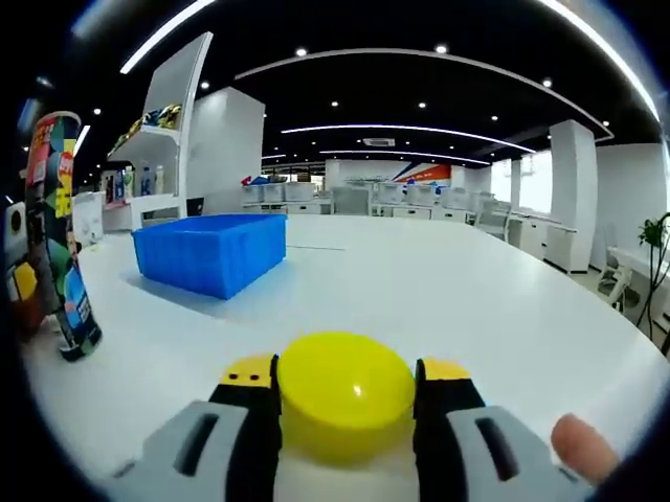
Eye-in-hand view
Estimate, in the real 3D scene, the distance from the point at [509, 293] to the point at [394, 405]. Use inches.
roughly 9.9 in
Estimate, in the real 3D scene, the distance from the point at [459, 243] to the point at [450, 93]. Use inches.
roughly 154.9 in
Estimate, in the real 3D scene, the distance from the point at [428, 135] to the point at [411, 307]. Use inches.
roughly 233.4 in
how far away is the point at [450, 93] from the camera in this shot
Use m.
roughly 2.831 m
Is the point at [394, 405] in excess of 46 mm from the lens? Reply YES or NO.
YES
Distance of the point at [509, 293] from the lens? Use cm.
roughly 23.0 cm
